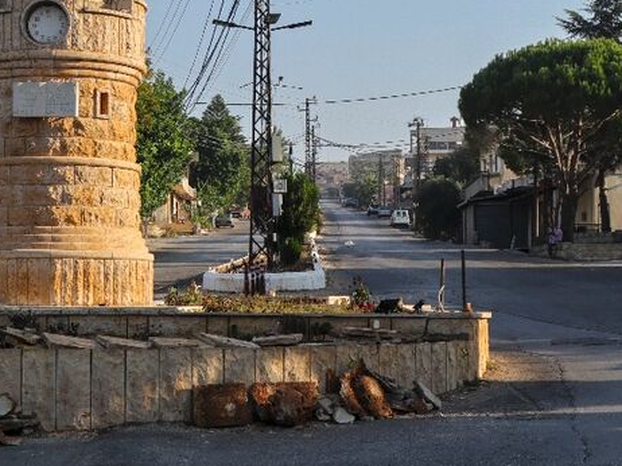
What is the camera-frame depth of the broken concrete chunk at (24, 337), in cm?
1143.0
